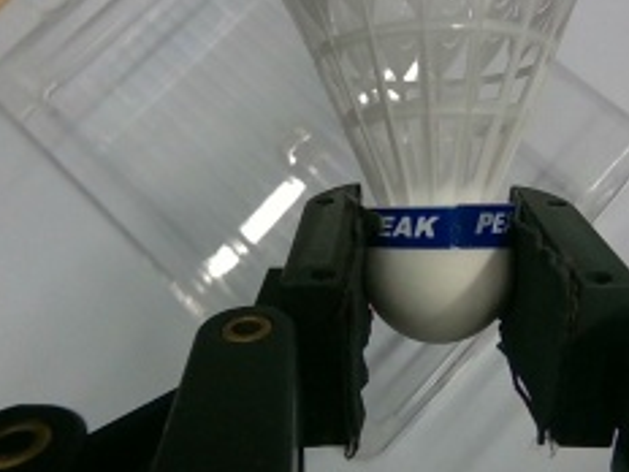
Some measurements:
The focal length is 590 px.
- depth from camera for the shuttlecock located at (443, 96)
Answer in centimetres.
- About 8.3 cm from the camera.
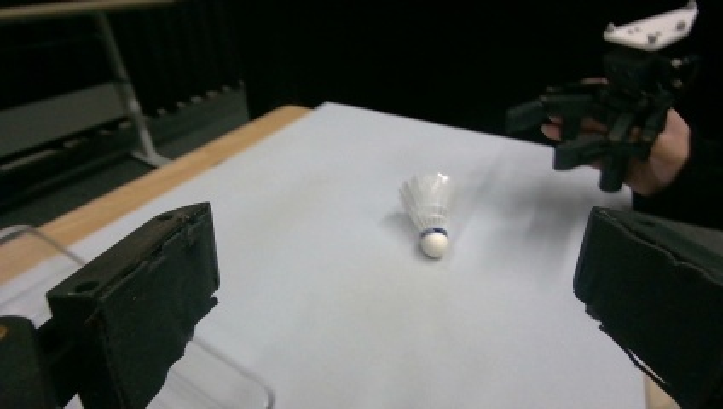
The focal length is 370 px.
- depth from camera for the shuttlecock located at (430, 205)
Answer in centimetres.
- About 37.1 cm from the camera.
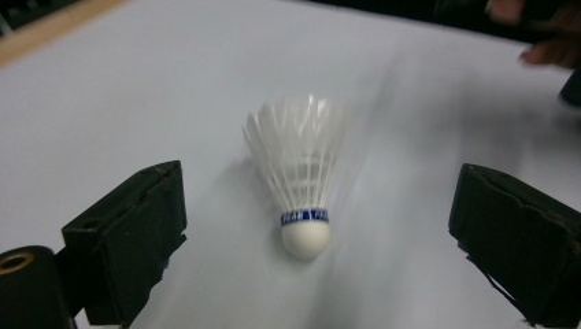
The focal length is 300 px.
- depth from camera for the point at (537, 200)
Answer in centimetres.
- About 6.7 cm from the camera.
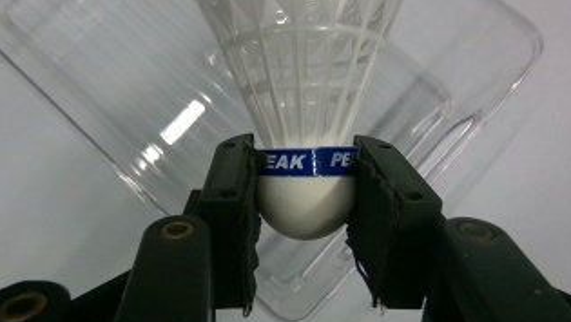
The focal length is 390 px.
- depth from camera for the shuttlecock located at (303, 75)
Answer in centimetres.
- About 8.7 cm from the camera.
